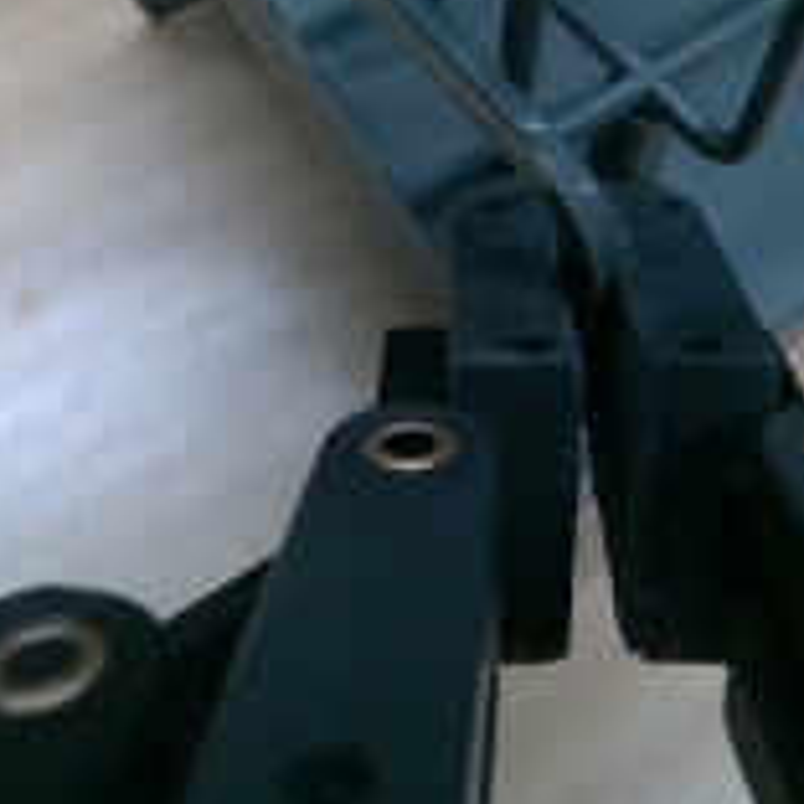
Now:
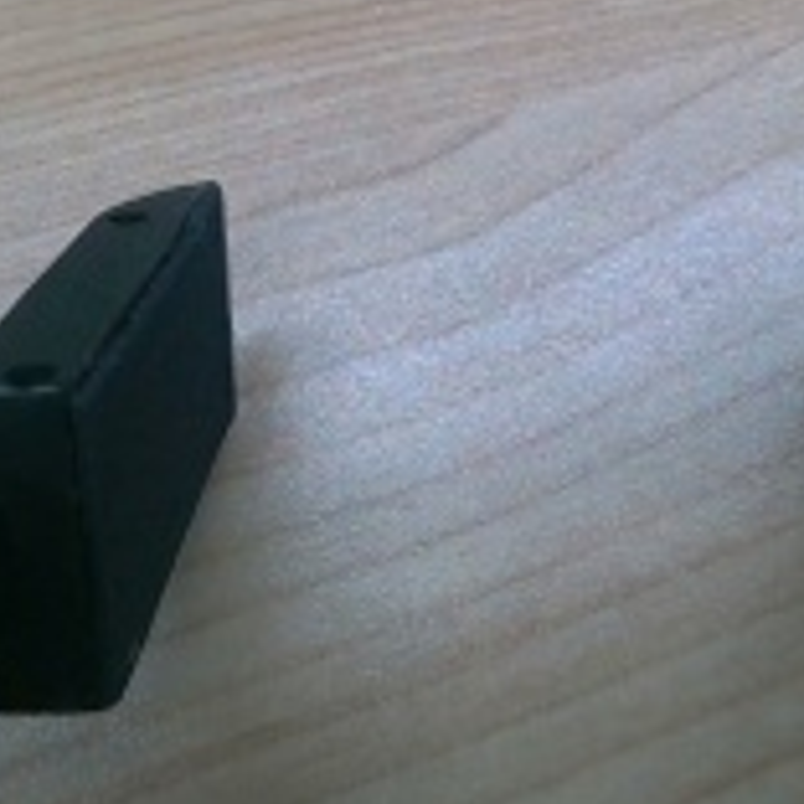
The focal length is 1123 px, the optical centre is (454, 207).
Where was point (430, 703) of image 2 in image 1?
out of view
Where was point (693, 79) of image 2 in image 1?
out of view
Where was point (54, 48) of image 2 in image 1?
out of view
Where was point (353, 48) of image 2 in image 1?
out of view
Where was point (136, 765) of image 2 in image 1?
out of view
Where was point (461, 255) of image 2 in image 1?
out of view
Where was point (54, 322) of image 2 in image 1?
on the gripper
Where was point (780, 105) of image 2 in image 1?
out of view
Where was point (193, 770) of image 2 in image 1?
out of view
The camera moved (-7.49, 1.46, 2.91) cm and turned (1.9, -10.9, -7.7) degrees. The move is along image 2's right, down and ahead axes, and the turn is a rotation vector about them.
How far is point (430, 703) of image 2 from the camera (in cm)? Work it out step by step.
Same point in image 1: out of view, so can't triangulate
Estimated depth ≈ 9.5 cm
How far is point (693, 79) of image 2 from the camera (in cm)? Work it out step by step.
Same point in image 1: out of view, so can't triangulate
Estimated depth ≈ 12.8 cm
